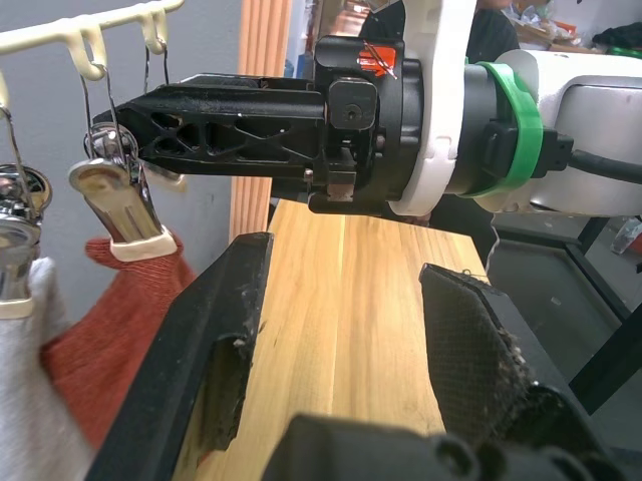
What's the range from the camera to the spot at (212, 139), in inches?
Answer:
Roughly 4.3 in.
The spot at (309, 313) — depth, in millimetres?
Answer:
Roughly 426 mm.
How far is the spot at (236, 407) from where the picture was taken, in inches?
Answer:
Roughly 2.7 in.
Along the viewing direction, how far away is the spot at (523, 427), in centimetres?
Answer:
Roughly 6.1 cm.
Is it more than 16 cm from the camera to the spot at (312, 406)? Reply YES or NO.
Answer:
YES.
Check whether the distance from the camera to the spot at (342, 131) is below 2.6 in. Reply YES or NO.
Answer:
NO.
